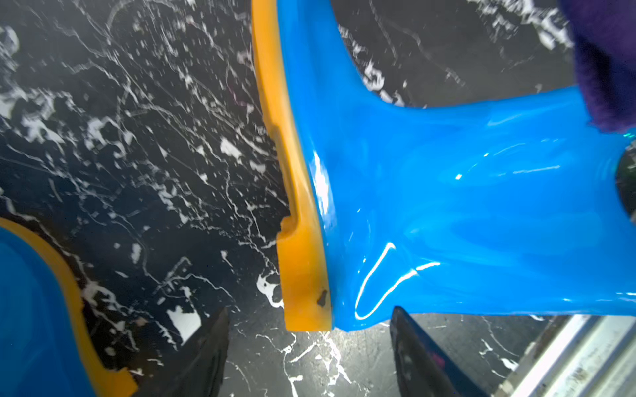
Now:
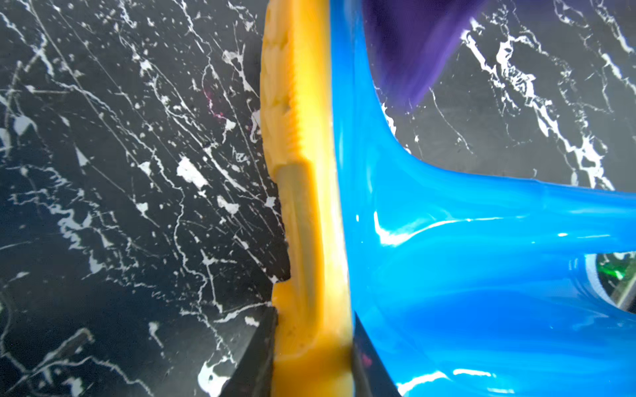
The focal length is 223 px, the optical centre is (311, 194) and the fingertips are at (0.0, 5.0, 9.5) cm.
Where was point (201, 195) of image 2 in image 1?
[239, 163]
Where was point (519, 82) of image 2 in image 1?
[513, 2]
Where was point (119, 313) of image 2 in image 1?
[202, 246]
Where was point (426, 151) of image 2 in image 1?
[415, 93]
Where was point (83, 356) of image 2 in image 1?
[187, 273]
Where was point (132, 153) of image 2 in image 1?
[191, 143]
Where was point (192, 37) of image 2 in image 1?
[214, 51]
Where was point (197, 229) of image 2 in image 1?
[240, 187]
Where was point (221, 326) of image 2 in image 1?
[266, 250]
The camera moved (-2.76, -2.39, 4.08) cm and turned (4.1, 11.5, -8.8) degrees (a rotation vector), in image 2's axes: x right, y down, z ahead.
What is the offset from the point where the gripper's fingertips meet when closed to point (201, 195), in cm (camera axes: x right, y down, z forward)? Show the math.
Match in image 1: (239, 163)
Lens distortion: small, but non-square pixels can throw off triangulation
Estimated depth ≈ 13.3 cm
Right of the camera = (x - centre x) × depth / focal length = (201 - 311) × 13.3 / 223 = -6.6 cm
Down from the camera = (y - centre y) × depth / focal length = (195 - 194) × 13.3 / 223 = 0.1 cm
Offset = (right, down, depth) - fingertips = (-6.6, 0.1, 13.3) - (0.0, 5.0, 9.5) = (-6.6, -4.9, 3.8) cm
Is that point where the fingertips would close? no
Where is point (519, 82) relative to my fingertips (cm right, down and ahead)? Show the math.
Match in image 1: (513, 2)
Lens distortion: small
Without the rotation = (513, 2) rotated by (-4.1, -11.5, 8.8) degrees = (456, 76)
Shift in x = 456 - 519 = -63 px
Pixels from centre = 456 - 311 = 145 px
Depth = (focal length × move right - pixels from centre × move ahead) / shift = (223 × (-2.76) - 145 × 4.08) / (-63) = (-615.48 - 591.6) / (-63) = -1207.08 / (-63) = 19.2 cm
Right of the camera ≈ 18.1 cm
Down from the camera ≈ -9.1 cm
Offset = (right, down, depth) - fingertips = (18.1, -9.1, 19.2) - (0.0, 5.0, 9.5) = (18.1, -14.1, 9.7) cm
Is that point where the fingertips would close? no
